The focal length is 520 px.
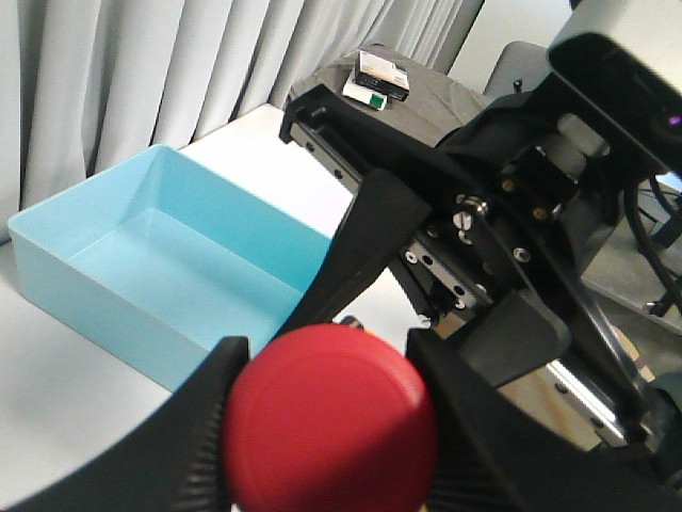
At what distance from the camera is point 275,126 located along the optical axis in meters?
1.01

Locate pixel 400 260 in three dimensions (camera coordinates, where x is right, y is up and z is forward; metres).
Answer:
(0.022, -0.011, 0.198)

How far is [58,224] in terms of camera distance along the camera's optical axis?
55.3cm

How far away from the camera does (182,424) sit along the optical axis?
0.260ft

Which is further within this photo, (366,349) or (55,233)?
(55,233)

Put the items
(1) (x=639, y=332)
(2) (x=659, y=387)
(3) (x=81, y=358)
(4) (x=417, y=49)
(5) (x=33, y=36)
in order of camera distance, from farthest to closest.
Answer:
(4) (x=417, y=49), (1) (x=639, y=332), (3) (x=81, y=358), (5) (x=33, y=36), (2) (x=659, y=387)

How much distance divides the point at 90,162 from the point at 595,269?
2.994ft

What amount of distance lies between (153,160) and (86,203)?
0.366 feet

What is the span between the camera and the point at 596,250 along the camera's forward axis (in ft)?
0.60

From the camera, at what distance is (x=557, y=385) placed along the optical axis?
0.17 metres

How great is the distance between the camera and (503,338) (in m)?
0.15

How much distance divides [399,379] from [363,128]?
108mm

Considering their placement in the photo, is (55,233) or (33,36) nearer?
(33,36)

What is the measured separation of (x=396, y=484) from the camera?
0.288ft

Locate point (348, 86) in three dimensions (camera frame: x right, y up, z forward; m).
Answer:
(0.019, 0.346, 1.242)

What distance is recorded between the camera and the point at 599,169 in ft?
0.58

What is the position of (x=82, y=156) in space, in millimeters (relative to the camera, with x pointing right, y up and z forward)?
(-305, 90, 621)

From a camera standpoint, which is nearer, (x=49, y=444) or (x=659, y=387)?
(x=659, y=387)

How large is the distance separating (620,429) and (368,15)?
4.585 ft

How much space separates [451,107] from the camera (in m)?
1.40

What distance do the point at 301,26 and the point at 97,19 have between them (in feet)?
1.86

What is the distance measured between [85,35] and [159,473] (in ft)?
1.74

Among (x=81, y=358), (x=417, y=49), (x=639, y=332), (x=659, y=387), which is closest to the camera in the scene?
(x=659, y=387)
